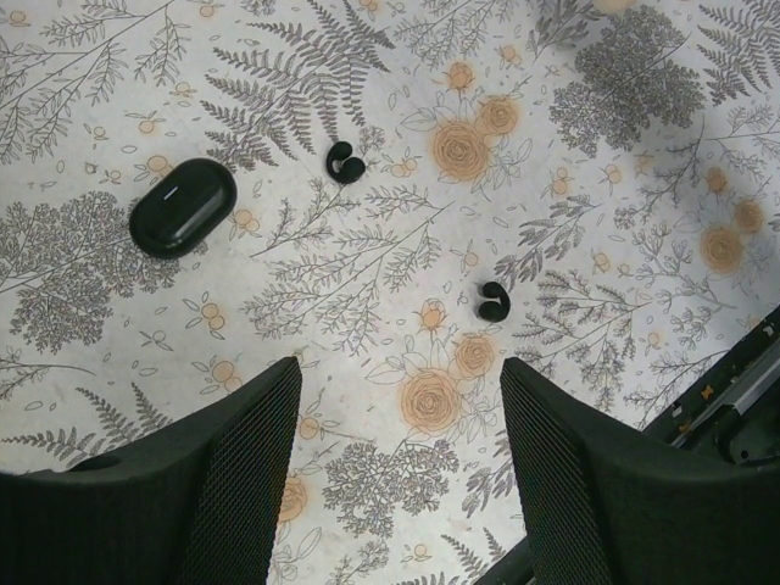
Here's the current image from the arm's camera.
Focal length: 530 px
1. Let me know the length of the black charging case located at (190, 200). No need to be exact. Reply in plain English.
My estimate is 7 centimeters.
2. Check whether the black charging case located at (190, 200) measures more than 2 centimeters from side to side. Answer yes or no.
yes
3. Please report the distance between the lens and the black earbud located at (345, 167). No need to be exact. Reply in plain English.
Maybe 33 centimeters.
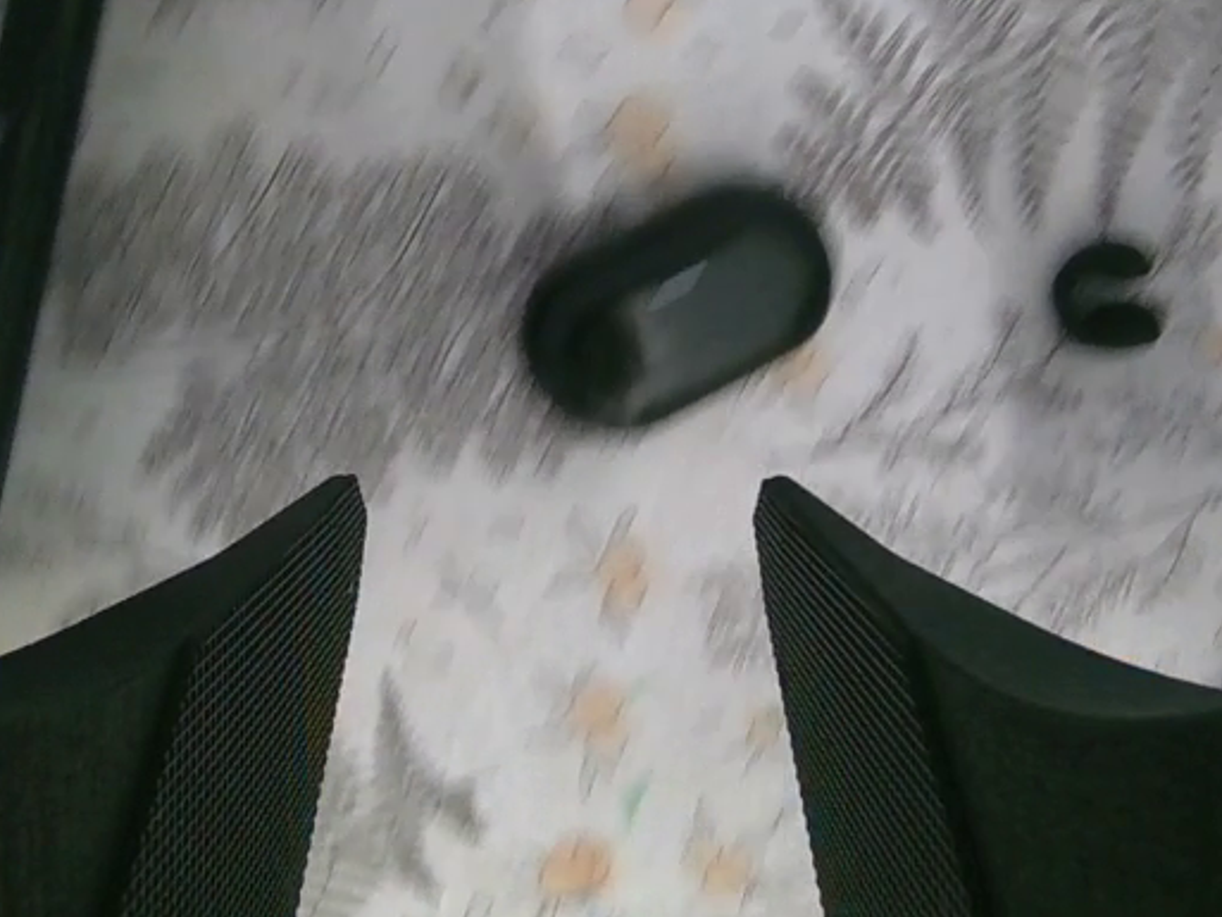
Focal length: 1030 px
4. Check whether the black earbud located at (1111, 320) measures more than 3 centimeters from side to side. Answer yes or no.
no
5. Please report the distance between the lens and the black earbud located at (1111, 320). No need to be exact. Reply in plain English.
Maybe 23 centimeters.
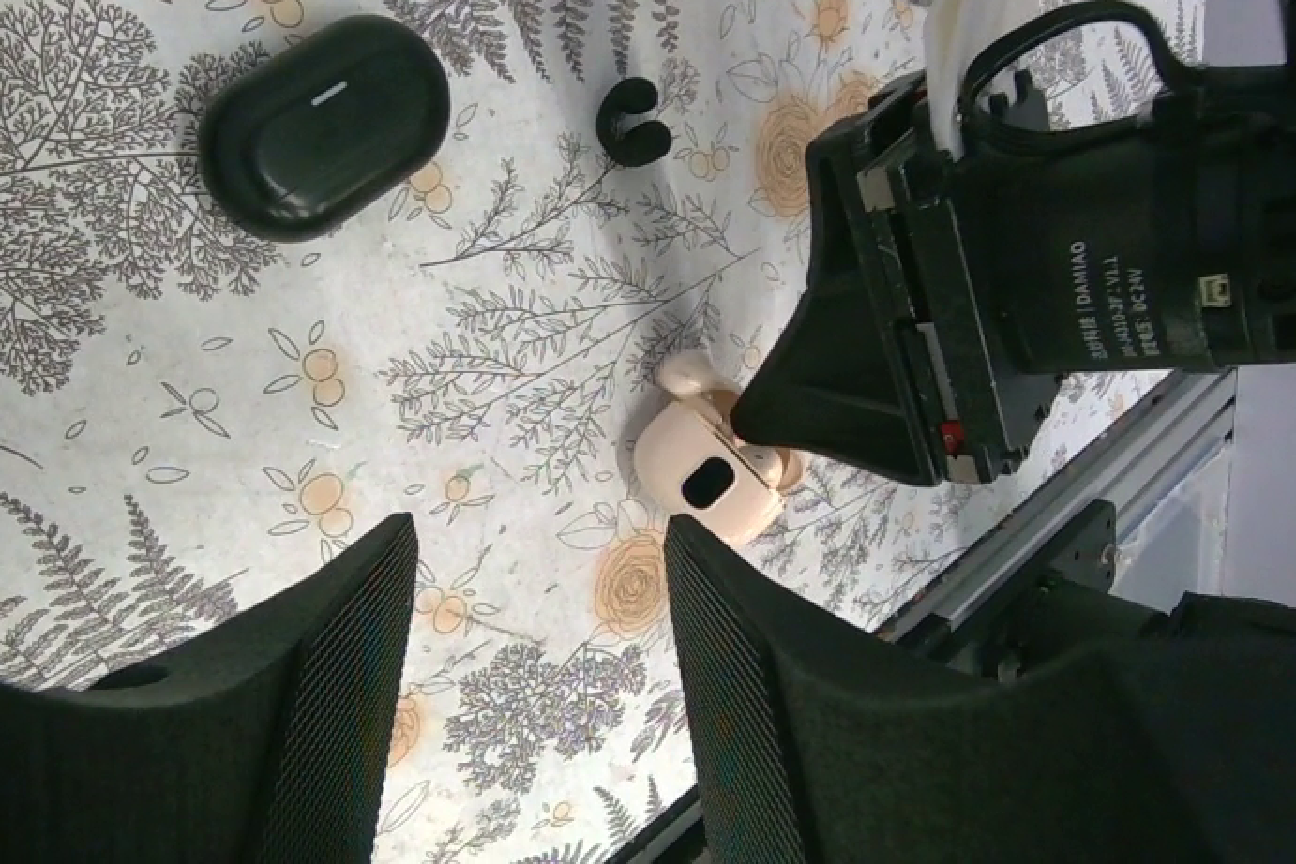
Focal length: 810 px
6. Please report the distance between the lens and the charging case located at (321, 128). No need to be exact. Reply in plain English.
Maybe 19 centimeters.
